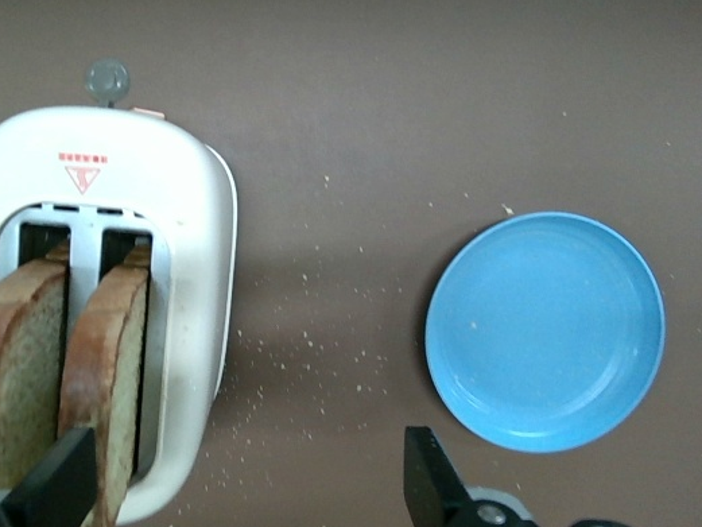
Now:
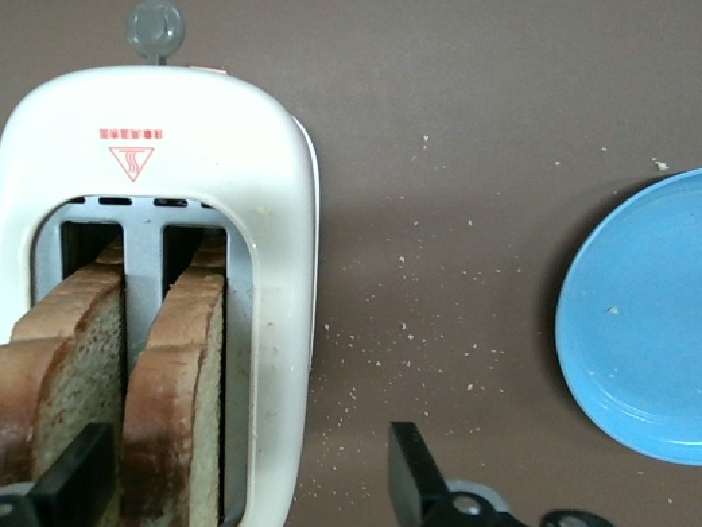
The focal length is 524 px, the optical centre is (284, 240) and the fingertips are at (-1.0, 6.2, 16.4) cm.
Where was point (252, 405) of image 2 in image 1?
[165, 371]
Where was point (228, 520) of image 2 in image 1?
[140, 470]
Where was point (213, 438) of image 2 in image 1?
[132, 395]
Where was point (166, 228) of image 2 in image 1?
[105, 232]
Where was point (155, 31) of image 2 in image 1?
[107, 83]
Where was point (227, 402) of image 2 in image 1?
[145, 371]
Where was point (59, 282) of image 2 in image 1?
[15, 269]
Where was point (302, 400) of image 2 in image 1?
[206, 373]
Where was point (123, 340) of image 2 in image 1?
[64, 319]
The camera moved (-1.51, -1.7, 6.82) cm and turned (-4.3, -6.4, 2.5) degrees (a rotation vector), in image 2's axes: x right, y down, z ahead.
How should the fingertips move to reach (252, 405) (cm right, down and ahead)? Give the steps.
In image 1: (165, 371)
Lens distortion: small
Without the rotation = (165, 371) rotated by (4.3, 6.4, -2.5) degrees = (231, 332)
Parallax in y = 332 − 405 = -73 px
Pixels from centre = 332 − 240 = 92 px
Depth = (focal length × move down − pixels from centre × move ahead) ÷ parallax = (524 × (-1.7) − 92 × 6.82) ÷ (-73) = (-890.8 − 627.44) ÷ (-73) = -1518.24 ÷ (-73) = 20.8 cm
Right of the camera = (x − centre x) × depth ÷ focal length = (252 − 284) × 20.8 ÷ 524 = -1.3 cm
Down from the camera = (y − centre y) × depth ÷ focal length = (405 − 240) × 20.8 ÷ 524 = 6.5 cm
Offset = (right, down, depth) − fingertips = (-1.3, 6.5, 20.8) − (-1.0, 6.2, 16.4) = (-0.3, 0.3, 4.4) cm
Between the fingers? no
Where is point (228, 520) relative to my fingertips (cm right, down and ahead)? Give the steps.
In image 1: (140, 470)
Lens distortion: small
Without the rotation = (140, 470) rotated by (4.3, 6.4, -2.5) degrees = (213, 424)
Parallax in y = 424 − 520 = -96 px
Pixels from centre = 424 − 240 = 184 px
Depth = (focal length × move down − pixels from centre × move ahead) ÷ parallax = (524 × (-1.7) − 184 × 6.82) ÷ (-96) = (-890.8 − 1254.88) ÷ (-96) = -2145.68 ÷ (-96) = 22.4 cm
Right of the camera ≈ -2.4 cm
Down from the camera ≈ 12.2 cm
Offset = (right, down, depth) − fingertips = (-2.4, 12.2, 22.4) − (-1.0, 6.2, 16.4) = (-1.4, 6.0, 6.0) cm
Between the fingers? no
